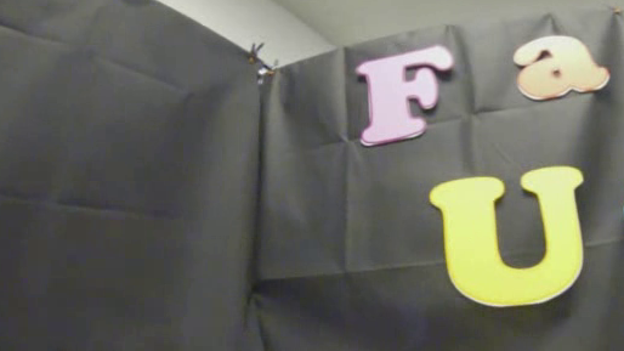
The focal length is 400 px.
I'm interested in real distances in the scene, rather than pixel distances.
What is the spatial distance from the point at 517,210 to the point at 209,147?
0.872 meters

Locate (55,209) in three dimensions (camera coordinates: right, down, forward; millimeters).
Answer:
(-548, 45, 693)

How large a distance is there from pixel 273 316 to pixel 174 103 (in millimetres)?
749

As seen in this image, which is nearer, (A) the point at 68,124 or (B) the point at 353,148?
(A) the point at 68,124

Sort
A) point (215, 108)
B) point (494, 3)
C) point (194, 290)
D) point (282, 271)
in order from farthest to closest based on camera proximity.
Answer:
point (494, 3) > point (215, 108) > point (282, 271) > point (194, 290)

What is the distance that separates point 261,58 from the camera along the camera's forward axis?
157.6 centimetres

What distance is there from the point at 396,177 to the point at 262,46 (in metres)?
0.993

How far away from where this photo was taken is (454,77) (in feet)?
3.410

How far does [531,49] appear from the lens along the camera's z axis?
3.026ft

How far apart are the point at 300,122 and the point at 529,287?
0.906 metres

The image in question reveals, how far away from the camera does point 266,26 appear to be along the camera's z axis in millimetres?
2612

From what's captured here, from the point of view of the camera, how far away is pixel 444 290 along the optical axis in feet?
2.553

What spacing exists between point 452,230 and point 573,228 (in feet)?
0.907

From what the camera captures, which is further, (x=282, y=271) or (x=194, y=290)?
(x=282, y=271)

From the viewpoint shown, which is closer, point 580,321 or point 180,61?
point 580,321

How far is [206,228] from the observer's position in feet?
3.387

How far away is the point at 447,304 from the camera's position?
76.1 cm

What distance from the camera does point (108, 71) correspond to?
0.904 meters

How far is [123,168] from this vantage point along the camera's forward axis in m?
0.876

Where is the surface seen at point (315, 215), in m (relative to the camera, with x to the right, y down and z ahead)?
(0.008, 0.126, 1.076)

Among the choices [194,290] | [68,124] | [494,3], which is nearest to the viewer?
[68,124]

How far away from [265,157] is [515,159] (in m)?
0.781

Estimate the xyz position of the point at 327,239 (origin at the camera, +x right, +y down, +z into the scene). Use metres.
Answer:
(0.039, 0.194, 1.017)
